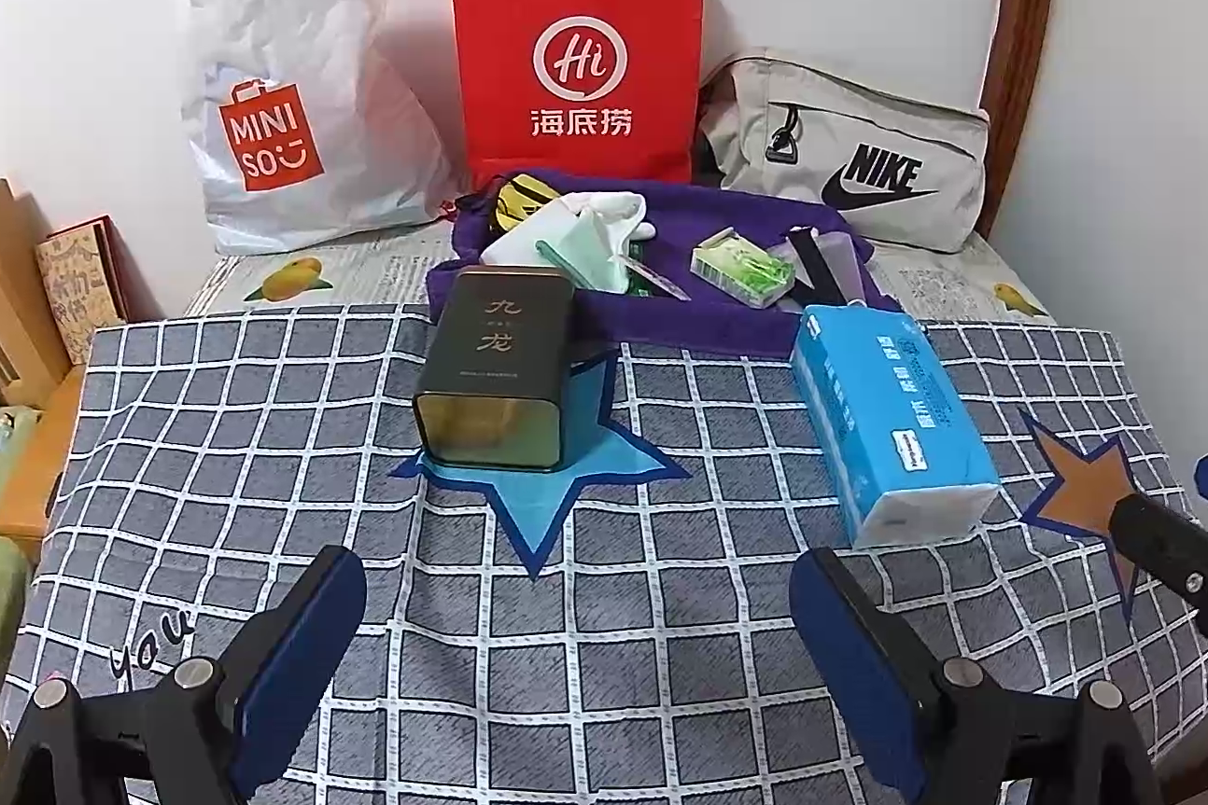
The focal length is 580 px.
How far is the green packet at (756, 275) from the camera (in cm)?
47.3
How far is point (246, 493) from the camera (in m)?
0.312
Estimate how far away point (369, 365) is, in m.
0.380
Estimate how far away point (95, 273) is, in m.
0.599
